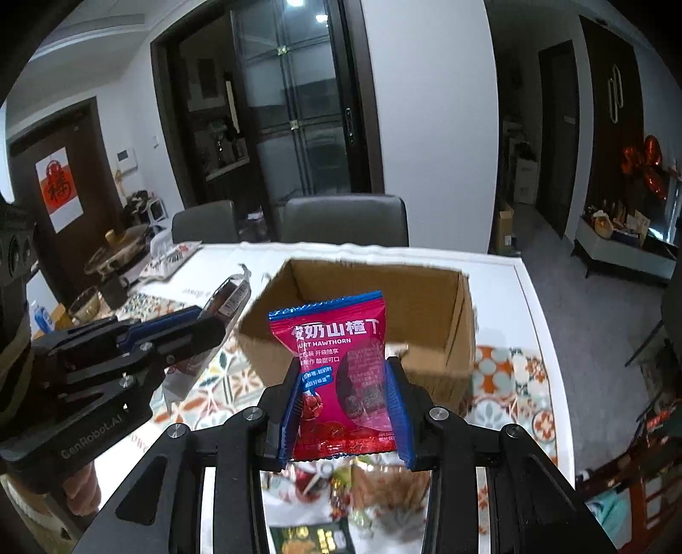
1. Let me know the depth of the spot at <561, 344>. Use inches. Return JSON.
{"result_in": 43.3}
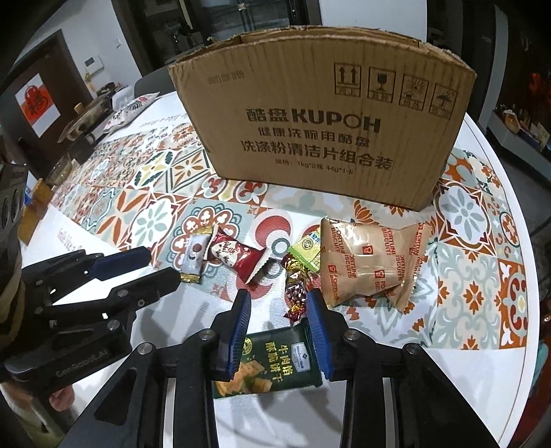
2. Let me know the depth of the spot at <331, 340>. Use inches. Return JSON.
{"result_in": 3.0}
